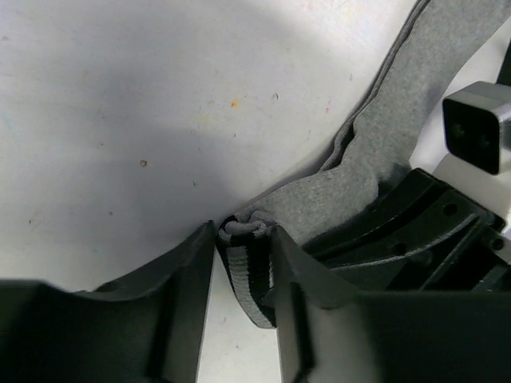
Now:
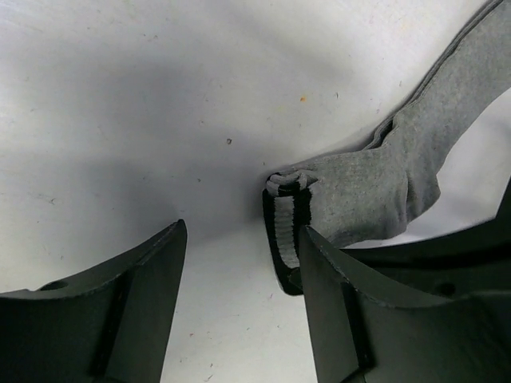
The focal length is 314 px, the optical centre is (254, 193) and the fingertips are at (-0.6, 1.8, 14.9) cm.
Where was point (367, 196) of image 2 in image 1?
[336, 208]
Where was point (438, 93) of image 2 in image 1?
[398, 82]
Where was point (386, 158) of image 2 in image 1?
[348, 173]
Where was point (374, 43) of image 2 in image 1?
[317, 32]
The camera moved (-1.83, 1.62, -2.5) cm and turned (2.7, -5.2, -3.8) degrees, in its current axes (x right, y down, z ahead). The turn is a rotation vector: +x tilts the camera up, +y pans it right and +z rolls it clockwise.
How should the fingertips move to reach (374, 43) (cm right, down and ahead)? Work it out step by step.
Same point in image 1: (317, 32)
Lens distortion: small, but the point shifts too little to triangulate reliably
Depth by eye: about 16.0 cm
Right of the camera: about 6.2 cm
Down from the camera: about -7.8 cm
Offset = (right, down, depth) - fingertips = (6.2, -7.8, 16.0) - (-0.6, 1.8, 14.9) = (6.8, -9.6, 1.1) cm
If I closed now, would that point be between the fingertips? no
